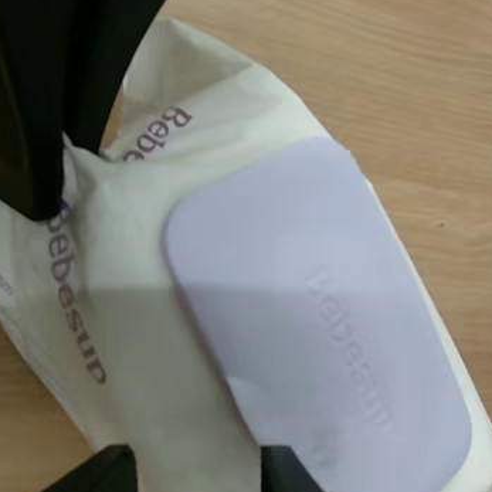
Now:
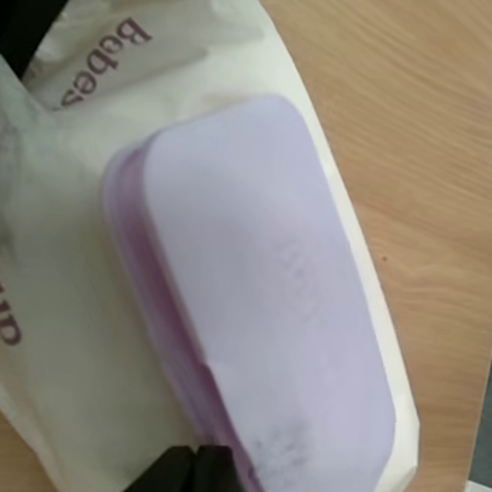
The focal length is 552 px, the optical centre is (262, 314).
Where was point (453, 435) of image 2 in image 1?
out of view
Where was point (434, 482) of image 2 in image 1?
out of view
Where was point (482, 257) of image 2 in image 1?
out of view
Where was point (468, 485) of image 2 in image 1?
out of view
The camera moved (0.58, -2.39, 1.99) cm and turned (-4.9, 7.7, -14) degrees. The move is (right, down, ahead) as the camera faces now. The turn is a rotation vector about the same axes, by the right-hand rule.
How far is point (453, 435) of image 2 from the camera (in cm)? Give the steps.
Same point in image 1: out of view, so can't triangulate
Estimated depth ~ 31.7 cm
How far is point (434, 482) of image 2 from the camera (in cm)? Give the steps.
Same point in image 1: out of view, so can't triangulate
Estimated depth ~ 31.1 cm
